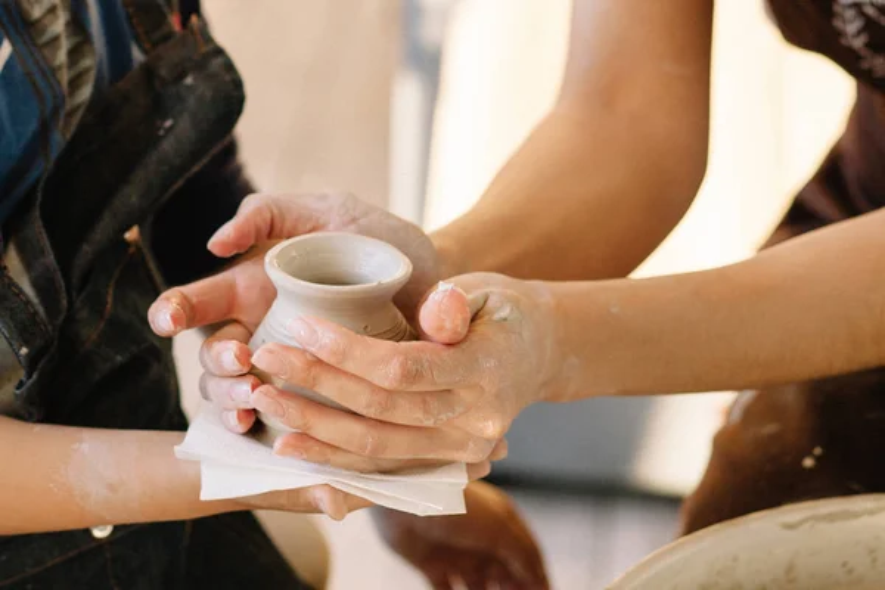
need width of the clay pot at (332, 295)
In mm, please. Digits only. 91
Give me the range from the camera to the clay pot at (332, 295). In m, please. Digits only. 0.691
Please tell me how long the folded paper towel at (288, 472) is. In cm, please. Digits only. 14.3
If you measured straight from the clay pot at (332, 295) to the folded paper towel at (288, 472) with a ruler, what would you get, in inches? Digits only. 3.6
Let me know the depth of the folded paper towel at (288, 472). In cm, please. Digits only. 70.6
